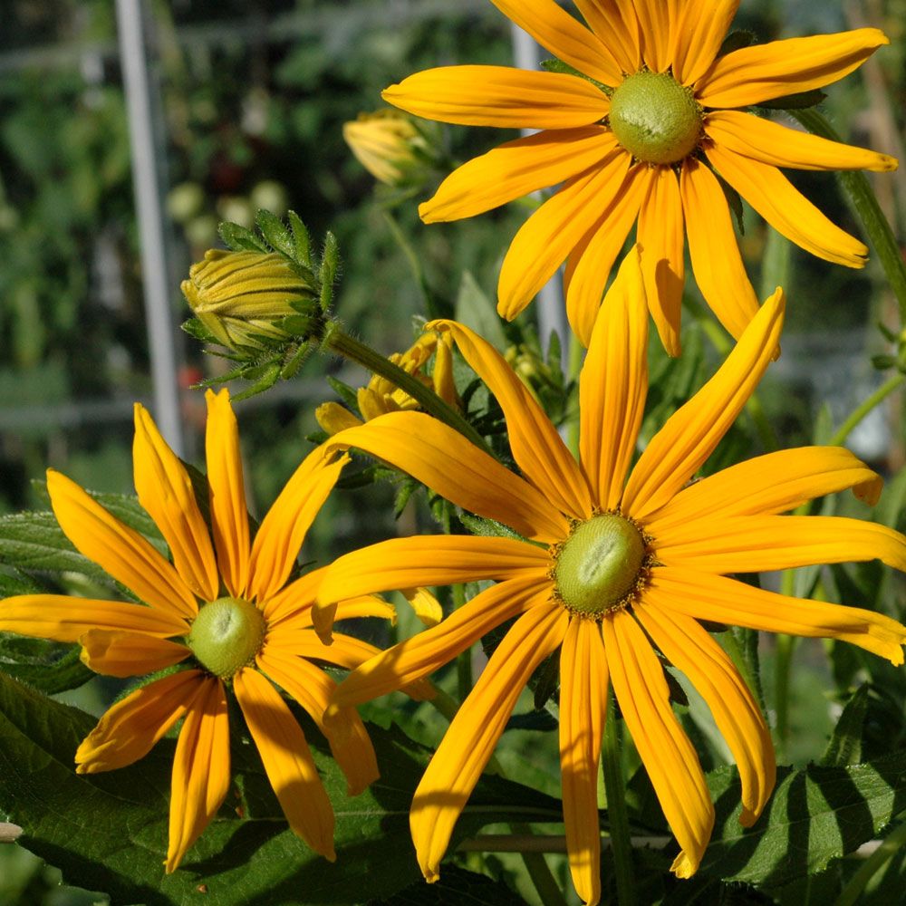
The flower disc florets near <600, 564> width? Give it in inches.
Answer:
0.8 inches.
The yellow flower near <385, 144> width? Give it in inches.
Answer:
0.8 inches.
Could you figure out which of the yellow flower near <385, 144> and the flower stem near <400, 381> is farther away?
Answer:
The yellow flower.
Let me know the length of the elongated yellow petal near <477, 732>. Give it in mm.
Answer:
48 millimeters.
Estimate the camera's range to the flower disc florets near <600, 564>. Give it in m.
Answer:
0.364 meters.
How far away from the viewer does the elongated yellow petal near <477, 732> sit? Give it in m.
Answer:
0.352 meters.
